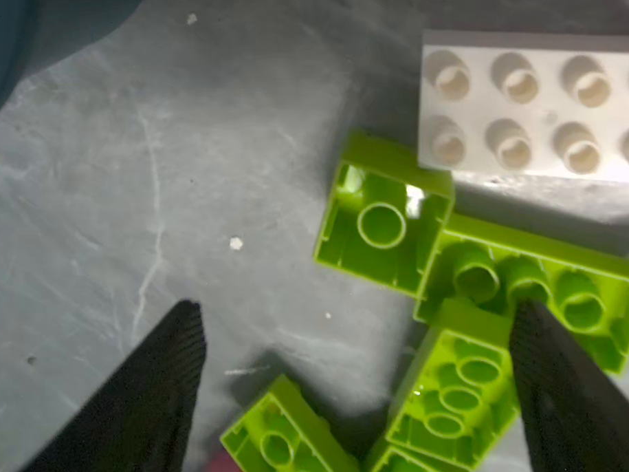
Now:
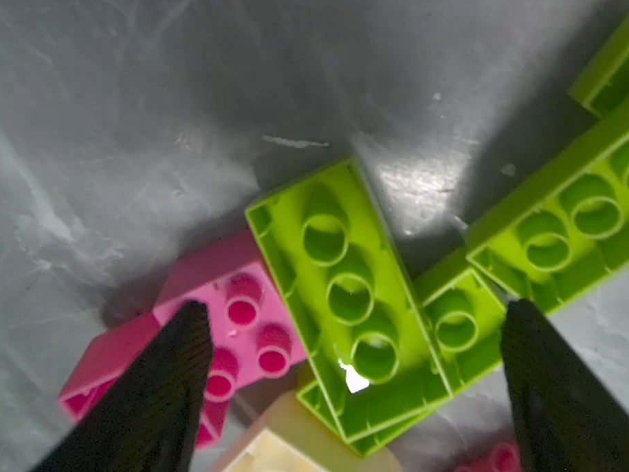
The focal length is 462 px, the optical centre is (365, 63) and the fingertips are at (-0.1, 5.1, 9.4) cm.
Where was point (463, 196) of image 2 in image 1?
[384, 376]
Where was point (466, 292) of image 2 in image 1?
[392, 466]
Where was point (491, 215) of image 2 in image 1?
[396, 398]
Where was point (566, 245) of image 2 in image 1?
[456, 418]
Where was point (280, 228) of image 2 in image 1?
[255, 436]
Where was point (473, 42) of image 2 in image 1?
[334, 273]
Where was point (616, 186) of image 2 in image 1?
[460, 377]
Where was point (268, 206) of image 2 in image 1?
[233, 433]
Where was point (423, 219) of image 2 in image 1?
[361, 399]
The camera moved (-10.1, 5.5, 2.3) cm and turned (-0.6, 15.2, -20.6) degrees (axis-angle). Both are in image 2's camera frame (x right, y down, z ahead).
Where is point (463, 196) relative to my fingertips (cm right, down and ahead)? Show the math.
Same point in image 1: (384, 376)
Lens distortion: small
With the camera's turn undone = (384, 376) rotated by (0.6, -15.2, 20.6) degrees = (144, 350)
Parallax in x = 144 - 463 = -319 px
Pixels from centre = 144 - 365 = -221 px
Depth = (focal length * move right - pixels from centre * move ahead) / parallax = (462 * (-10.1) - (-221) * 2.3) / (-319) = (-4666.2 - (-508.3)) / (-319) = -4157.9 / (-319) = 13.0 cm
Right of the camera ≈ 2.8 cm
Down from the camera ≈ 3.5 cm
Offset = (right, down, depth) - fingertips = (2.8, 3.5, 13.0) - (-0.1, 5.1, 9.4) = (2.9, -1.6, 3.6) cm
Between the fingers? no
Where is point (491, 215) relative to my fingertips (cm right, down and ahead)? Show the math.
Same point in image 1: (396, 398)
Lens distortion: small
With the camera's turn undone = (396, 398) rotated by (0.6, -15.2, 20.6) degrees = (149, 375)
Parallax in x = 149 - 491 = -342 px
Pixels from centre = 149 - 365 = -216 px
Depth = (focal length * move right - pixels from centre * move ahead) / parallax = (462 * (-10.1) - (-216) * 2.3) / (-342) = (-4666.2 - (-496.8)) / (-342) = -4169.4 / (-342) = 12.2 cm
Right of the camera ≈ 3.3 cm
Down from the camera ≈ 3.8 cm
Offset = (right, down, depth) - fingertips = (3.3, 3.8, 12.2) - (-0.1, 5.1, 9.4) = (3.4, -1.3, 2.8) cm
Between the fingers? no
